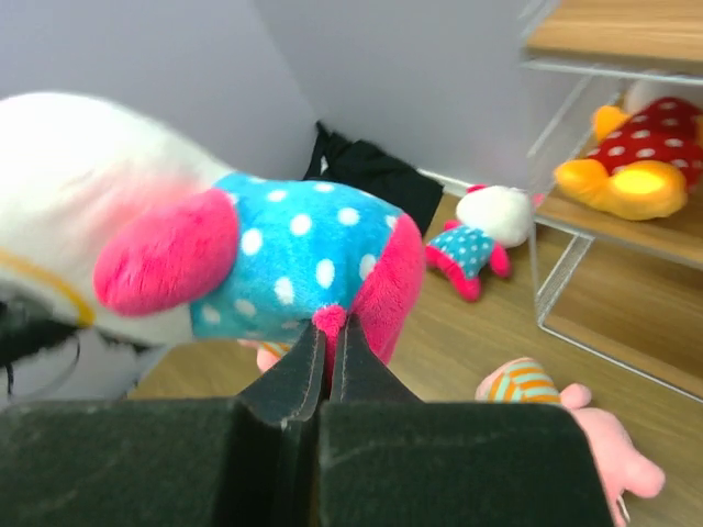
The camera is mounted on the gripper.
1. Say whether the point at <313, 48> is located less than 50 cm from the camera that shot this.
nope
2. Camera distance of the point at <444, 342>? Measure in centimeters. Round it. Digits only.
64
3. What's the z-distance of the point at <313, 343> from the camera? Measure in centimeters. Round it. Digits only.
11
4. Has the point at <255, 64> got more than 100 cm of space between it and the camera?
nope
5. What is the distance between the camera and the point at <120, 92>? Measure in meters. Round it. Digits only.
0.67
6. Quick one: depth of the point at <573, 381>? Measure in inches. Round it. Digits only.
22
